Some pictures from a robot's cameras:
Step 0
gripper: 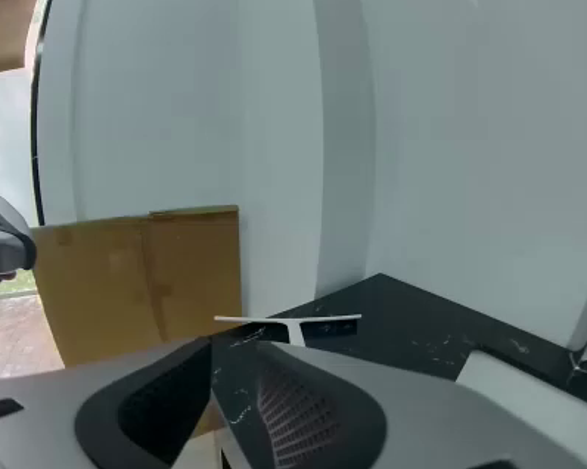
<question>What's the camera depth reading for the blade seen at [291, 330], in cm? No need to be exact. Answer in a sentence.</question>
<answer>The blade seen at [291, 330] lies at roughly 31 centimetres from the camera.</answer>
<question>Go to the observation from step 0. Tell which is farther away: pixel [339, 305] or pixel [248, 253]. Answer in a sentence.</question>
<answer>Ranking pixel [339, 305] and pixel [248, 253] by depth, the farther comes out as pixel [248, 253].</answer>
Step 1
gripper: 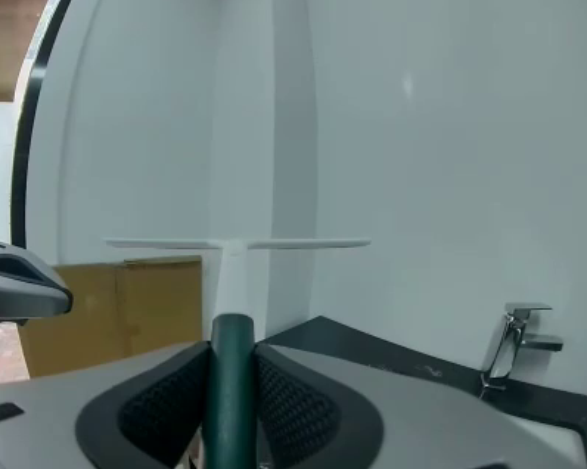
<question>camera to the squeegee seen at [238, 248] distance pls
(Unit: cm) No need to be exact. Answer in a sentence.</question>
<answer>The distance between the camera and the squeegee seen at [238, 248] comes out to 15 centimetres.</answer>
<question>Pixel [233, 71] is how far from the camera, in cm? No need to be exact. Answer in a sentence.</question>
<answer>Measured from the camera, pixel [233, 71] is 64 centimetres away.</answer>
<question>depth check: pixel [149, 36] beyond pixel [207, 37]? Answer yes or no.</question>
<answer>No.</answer>
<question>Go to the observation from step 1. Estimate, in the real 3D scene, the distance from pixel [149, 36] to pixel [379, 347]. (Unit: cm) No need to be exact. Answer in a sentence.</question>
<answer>Going straight from pixel [149, 36] to pixel [379, 347] covers 123 centimetres.</answer>
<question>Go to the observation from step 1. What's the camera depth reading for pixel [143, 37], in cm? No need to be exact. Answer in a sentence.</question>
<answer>The distance from the camera to pixel [143, 37] is 52 centimetres.</answer>
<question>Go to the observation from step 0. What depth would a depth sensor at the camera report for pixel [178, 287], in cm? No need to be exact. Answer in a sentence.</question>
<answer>The distance from the camera to pixel [178, 287] is 60 centimetres.</answer>
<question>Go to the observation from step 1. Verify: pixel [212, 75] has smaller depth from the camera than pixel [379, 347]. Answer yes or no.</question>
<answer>No.</answer>
